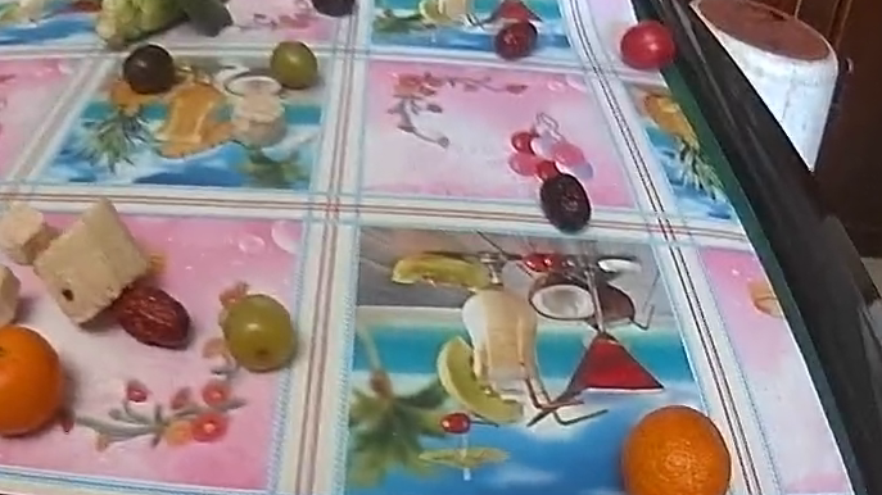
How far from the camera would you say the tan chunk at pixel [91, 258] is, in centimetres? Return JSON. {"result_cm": 25.8}
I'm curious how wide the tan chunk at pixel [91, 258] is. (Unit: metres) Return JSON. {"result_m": 0.034}
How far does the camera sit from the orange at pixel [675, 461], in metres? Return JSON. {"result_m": 0.204}
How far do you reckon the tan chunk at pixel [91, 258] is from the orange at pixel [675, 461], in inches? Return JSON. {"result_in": 7.7}
